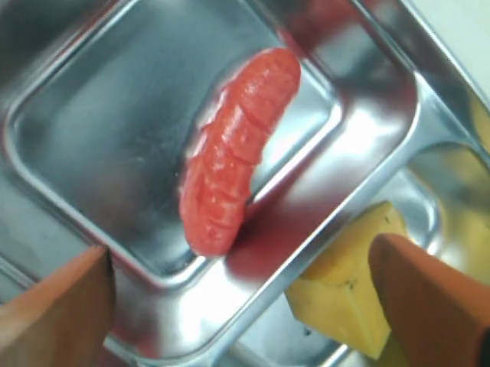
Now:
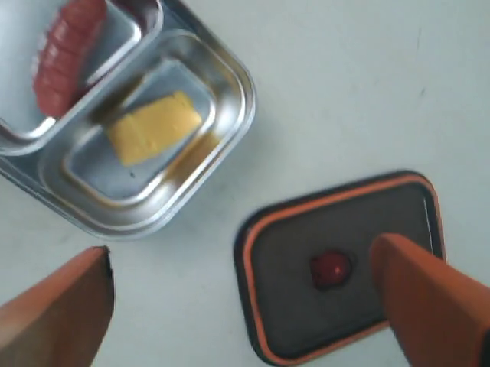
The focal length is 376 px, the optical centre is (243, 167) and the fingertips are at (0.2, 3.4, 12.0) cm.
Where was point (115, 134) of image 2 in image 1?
[298, 288]
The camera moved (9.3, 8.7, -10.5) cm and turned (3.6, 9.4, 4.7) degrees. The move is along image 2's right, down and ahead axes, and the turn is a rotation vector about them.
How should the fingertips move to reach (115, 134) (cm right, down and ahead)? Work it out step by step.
Match in image 1: (298, 288)
Lens distortion: small
Without the rotation = (298, 288) rotated by (-3.6, -9.4, -4.7) degrees = (247, 310)
Shift in y = 310 - 134 = 176 px
Pixels from centre = 310 - 167 = 143 px
Depth = (focal length * move down - pixels from centre * move ahead) / shift = (376 * 8.7 - 143 * (-10.5)) / 176 = (3271.2 - (-1501.5)) / 176 = 4772.7 / 176 = 27.1 cm
Right of the camera = (x - centre x) * depth / focal length = (115 - 243) * 27.1 / 376 = -9.2 cm
Down from the camera = (y - centre y) * depth / focal length = (134 - 167) * 27.1 / 376 = -2.4 cm
From the fingertips = (right, down, depth) - fingertips = (-9.2, -2.4, 27.1) - (0.2, 3.4, 12.0) = (-9.4, -5.8, 15.1) cm
Between the fingers? no
